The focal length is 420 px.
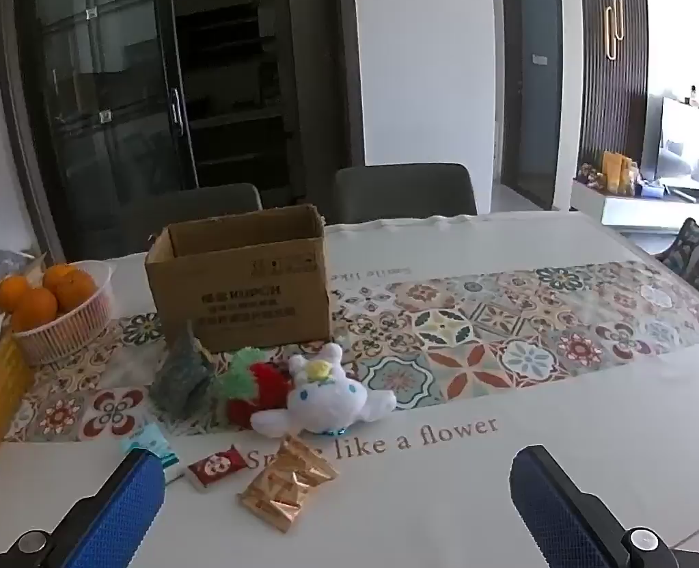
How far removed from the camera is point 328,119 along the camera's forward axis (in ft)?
6.04

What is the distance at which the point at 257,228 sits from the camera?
25.24 inches

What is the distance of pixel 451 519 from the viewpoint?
334 mm

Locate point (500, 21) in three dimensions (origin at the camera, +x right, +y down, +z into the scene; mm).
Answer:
(1415, -2499, 3222)

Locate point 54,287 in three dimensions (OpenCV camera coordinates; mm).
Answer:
(-482, -7, 568)

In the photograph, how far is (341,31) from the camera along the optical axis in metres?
1.53

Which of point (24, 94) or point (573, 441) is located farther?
point (24, 94)

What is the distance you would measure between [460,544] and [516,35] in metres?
4.30

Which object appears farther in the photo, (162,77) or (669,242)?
(669,242)

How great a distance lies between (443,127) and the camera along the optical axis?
1.71 metres

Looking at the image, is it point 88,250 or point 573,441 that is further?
point 88,250

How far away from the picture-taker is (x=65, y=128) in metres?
1.52

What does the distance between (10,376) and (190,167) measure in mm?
1432

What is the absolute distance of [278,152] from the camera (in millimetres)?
2878

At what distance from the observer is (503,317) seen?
0.61 metres

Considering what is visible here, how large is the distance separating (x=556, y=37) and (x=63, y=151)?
11.454 feet

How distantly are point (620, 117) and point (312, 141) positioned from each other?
2374 mm
